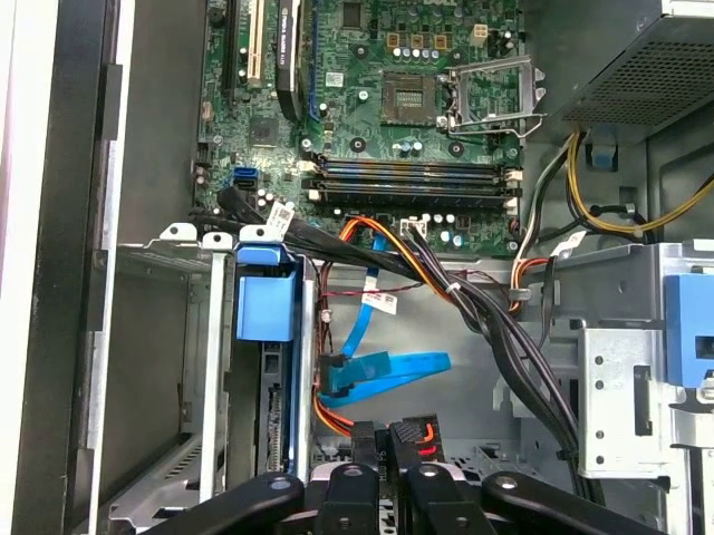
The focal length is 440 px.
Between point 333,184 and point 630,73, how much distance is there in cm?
19.3

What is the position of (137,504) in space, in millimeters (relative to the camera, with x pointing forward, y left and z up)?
(190, 94, -101)

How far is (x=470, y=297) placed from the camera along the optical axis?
0.893ft

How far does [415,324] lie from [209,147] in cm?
20.3

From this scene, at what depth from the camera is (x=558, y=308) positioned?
273mm

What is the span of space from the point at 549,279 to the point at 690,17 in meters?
0.141

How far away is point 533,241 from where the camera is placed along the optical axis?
325mm

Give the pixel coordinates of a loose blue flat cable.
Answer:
[391, 369]

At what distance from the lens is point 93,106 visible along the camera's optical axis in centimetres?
17.1

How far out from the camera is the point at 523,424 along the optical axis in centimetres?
32.1

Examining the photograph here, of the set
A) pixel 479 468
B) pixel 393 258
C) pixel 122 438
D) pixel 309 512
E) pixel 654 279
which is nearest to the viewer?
pixel 309 512

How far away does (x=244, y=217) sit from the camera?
0.270 meters

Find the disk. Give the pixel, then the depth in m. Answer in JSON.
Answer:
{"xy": [269, 307], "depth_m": 0.183}

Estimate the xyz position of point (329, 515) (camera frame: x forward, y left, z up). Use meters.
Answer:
(0.092, 0.005, -0.051)

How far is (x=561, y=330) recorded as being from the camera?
0.331 metres

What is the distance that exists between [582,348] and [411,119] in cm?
21.9

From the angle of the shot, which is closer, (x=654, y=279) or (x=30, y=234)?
(x=654, y=279)

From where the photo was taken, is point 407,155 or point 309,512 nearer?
point 309,512

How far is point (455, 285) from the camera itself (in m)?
0.271
